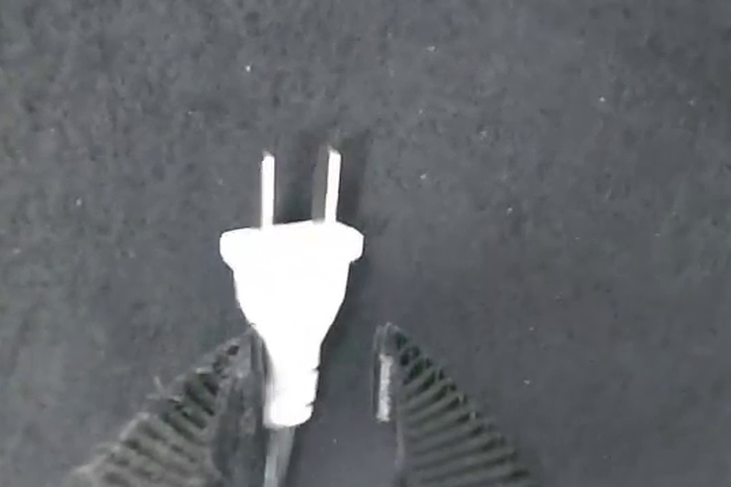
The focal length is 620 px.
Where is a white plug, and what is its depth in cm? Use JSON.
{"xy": [289, 268], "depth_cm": 11.1}
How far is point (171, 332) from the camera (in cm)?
12.0
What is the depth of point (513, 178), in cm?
12.2
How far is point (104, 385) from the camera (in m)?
0.121
